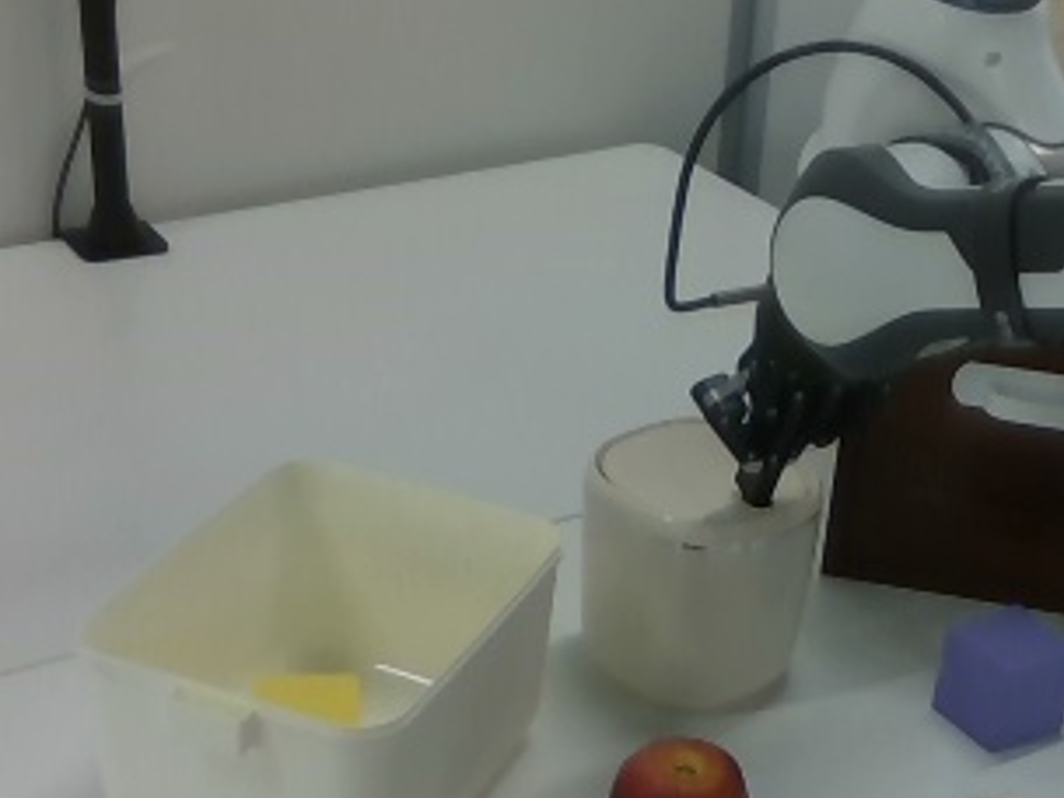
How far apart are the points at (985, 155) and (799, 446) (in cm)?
29.6
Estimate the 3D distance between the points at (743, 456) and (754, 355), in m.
0.071
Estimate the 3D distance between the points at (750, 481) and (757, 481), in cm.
0.4
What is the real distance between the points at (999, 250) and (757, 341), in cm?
29.5
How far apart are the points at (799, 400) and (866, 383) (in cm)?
5.9
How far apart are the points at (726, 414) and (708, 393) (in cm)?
1.5
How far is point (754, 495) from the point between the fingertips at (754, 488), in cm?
1.4
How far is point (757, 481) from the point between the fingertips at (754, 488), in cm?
2.0
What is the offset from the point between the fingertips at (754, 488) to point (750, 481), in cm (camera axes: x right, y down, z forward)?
-0.3, -0.2, -2.1
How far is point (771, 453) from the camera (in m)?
1.213
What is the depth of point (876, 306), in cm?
92.1
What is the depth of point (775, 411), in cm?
118.3
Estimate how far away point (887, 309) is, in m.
0.919
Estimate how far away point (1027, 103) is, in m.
0.970
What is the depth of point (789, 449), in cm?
122.0
